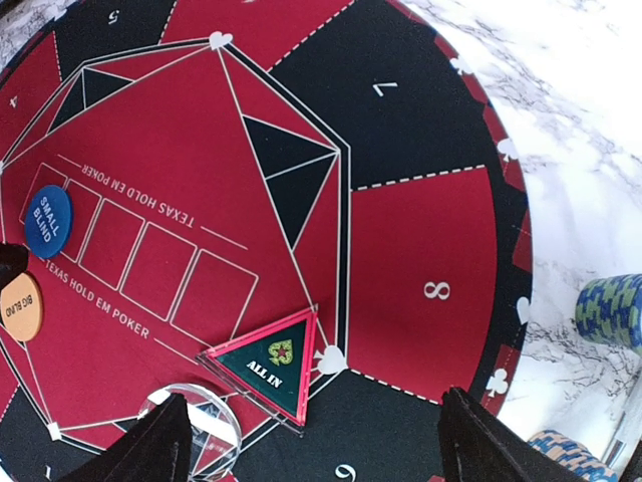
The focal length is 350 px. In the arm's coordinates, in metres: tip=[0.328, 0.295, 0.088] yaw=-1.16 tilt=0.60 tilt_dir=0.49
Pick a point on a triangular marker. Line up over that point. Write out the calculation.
Triangular marker: at (268, 360)
Going straight down, the gripper lands at: (322, 362)
Gap right in the picture ≈ -0.027 m
Gap up in the picture ≈ 0.002 m
Picture right, in the arm's axes = (cos(yaw), sin(yaw)) = (cos(-1.16), sin(-1.16)) = (0.399, -0.917)
Picture up, in the arm's axes = (-sin(yaw), cos(yaw)) = (0.917, 0.399)
Move = gap right · picture right + gap up · picture up = -0.027 · (0.399, -0.917) + 0.002 · (0.917, 0.399) = (-0.009, 0.026) m
Target = tip + move = (0.328, 0.295) + (-0.009, 0.026) = (0.319, 0.321) m
Length of the move = √((-0.009)² + 0.026²) = 0.028 m
Lined up before moving (within 0.02 m)? 0.028 ≥ 0.02, so no
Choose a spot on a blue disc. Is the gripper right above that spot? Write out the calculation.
Blue disc: at (50, 215)
Going straight down, the gripper lands at: (322, 362)
Gap right in the picture ≈ -0.177 m
Gap up in the picture ≈ 0.082 m
Picture right, in the arm's axes = (cos(yaw), sin(yaw)) = (cos(-1.16), sin(-1.16)) = (0.399, -0.917)
Picture up, in the arm's axes = (-sin(yaw), cos(yaw)) = (0.917, 0.399)
Move = gap right · picture right + gap up · picture up = -0.177 · (0.399, -0.917) + 0.082 · (0.917, 0.399) = (0.005, 0.195) m
Target = tip + move = (0.328, 0.295) + (0.005, 0.195) = (0.333, 0.490) m
Length of the move = √(0.005² + 0.195²) = 0.195 m
Lined up (within 0.02 m)? 0.195 ≥ 0.02, so no
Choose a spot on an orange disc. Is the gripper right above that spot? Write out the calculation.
Orange disc: at (21, 298)
Going straight down, the gripper lands at: (322, 362)
Gap right in the picture ≈ -0.206 m
Gap up in the picture ≈ 0.024 m
Picture right, in the arm's axes = (cos(yaw), sin(yaw)) = (cos(-1.16), sin(-1.16)) = (0.399, -0.917)
Picture up, in the arm's axes = (-sin(yaw), cos(yaw)) = (0.917, 0.399)
Move = gap right · picture right + gap up · picture up = -0.206 · (0.399, -0.917) + 0.024 · (0.917, 0.399) = (-0.060, 0.198) m
Target = tip + move = (0.328, 0.295) + (-0.060, 0.198) = (0.268, 0.493) m
Length of the move = √((-0.060)² + 0.198²) = 0.207 m
Lined up (within 0.02 m)? 0.207 ≥ 0.02, so no
